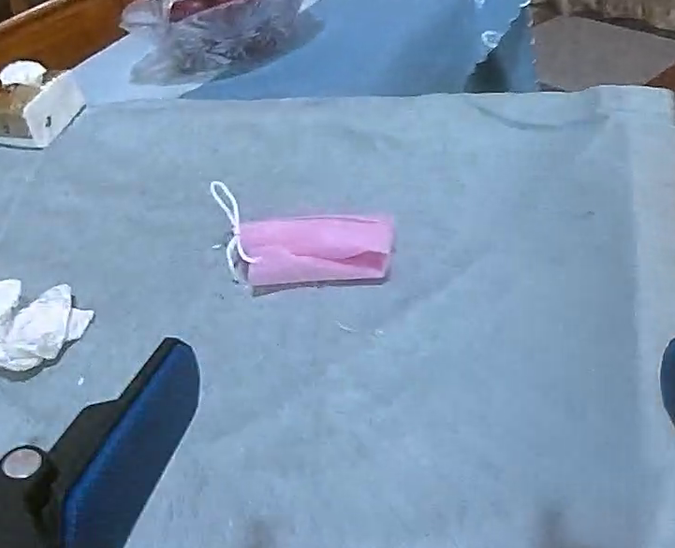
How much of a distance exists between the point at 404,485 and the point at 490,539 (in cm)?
4.1

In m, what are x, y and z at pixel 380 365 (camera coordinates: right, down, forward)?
(0.019, 0.043, 0.266)

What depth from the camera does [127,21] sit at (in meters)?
0.632

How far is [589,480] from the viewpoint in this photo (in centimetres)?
18.7

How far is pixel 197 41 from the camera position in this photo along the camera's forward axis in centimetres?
58.8

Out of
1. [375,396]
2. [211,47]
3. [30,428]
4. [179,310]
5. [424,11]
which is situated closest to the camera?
[375,396]

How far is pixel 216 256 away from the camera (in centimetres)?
35.9

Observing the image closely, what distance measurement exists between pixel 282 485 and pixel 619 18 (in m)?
2.217

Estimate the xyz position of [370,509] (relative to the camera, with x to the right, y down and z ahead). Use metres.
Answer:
(0.010, 0.093, 0.213)

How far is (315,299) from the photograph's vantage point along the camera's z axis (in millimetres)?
310

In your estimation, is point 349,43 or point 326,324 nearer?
point 326,324

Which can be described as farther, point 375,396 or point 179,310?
point 179,310

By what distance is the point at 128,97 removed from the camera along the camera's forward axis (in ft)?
2.089

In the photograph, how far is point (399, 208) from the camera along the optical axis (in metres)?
0.350

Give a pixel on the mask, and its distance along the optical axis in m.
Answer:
(318, 252), 0.309 m

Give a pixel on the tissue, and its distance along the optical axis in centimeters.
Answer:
(21, 320), 31.0 centimeters

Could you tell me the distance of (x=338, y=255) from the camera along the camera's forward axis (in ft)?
1.007

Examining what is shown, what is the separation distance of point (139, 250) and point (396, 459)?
240mm

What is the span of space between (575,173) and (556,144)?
1.52 inches
